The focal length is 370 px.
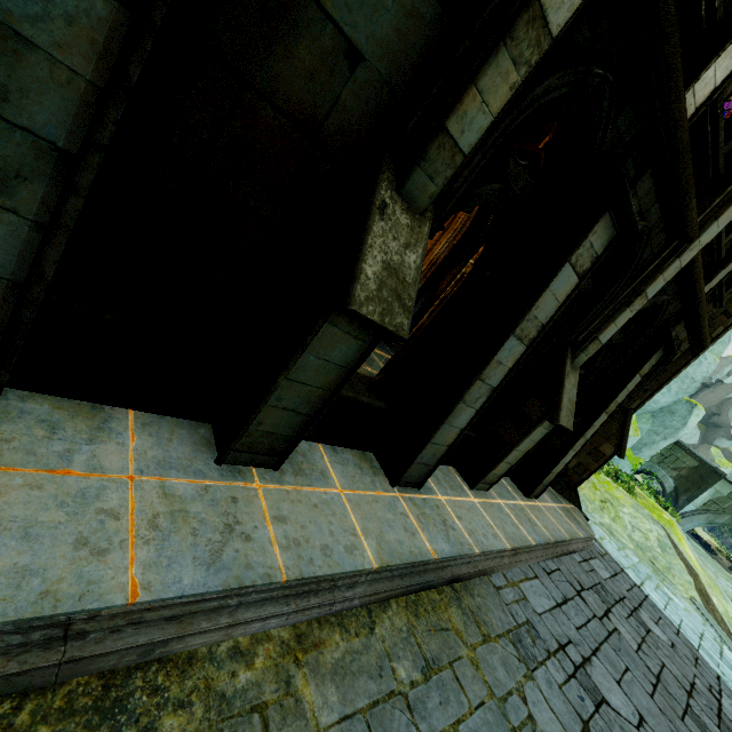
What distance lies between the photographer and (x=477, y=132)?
9.96 ft

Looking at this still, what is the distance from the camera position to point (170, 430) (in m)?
3.44

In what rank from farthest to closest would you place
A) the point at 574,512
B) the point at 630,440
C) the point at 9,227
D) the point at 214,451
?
the point at 630,440 > the point at 574,512 > the point at 214,451 > the point at 9,227

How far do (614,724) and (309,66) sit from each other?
307 inches

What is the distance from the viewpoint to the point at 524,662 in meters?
4.48

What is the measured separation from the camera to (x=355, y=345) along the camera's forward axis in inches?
131

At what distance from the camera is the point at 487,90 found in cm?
287

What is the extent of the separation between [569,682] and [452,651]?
217 cm

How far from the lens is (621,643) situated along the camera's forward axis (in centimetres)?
654

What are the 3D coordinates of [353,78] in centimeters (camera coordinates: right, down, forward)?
(-9, -209, 266)

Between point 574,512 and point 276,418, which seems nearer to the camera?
point 276,418

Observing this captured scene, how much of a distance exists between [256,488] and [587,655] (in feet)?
18.9

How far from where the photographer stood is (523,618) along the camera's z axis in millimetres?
5230

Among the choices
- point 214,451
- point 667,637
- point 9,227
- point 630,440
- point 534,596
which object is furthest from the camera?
point 630,440

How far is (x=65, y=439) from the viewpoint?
2.73 metres

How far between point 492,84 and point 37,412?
169 inches

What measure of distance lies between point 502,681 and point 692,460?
32115mm

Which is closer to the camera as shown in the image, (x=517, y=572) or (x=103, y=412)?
(x=103, y=412)

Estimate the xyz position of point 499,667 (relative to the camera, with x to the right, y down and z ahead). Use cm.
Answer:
(152, 343, 416)

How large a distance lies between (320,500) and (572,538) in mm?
7373

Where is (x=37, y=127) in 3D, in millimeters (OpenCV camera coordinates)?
(-1558, -1130, 1734)

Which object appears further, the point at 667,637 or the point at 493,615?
the point at 667,637

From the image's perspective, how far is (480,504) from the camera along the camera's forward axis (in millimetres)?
6652
